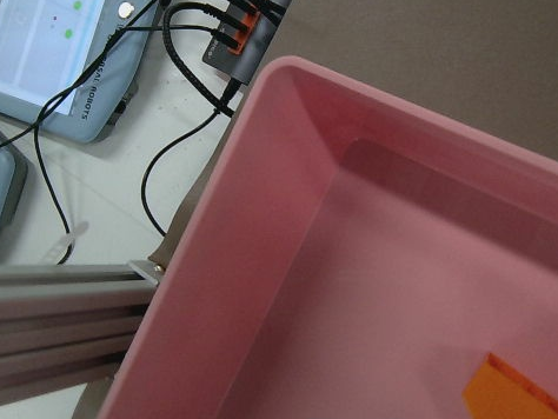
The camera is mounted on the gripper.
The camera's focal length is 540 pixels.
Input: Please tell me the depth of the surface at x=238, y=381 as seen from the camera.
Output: 32.6 centimetres
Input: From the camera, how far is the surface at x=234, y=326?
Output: 29.9 centimetres
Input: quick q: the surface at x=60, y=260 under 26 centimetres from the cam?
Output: Nope
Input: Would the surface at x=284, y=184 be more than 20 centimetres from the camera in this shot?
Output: Yep
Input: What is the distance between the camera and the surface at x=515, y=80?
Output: 27.5 centimetres
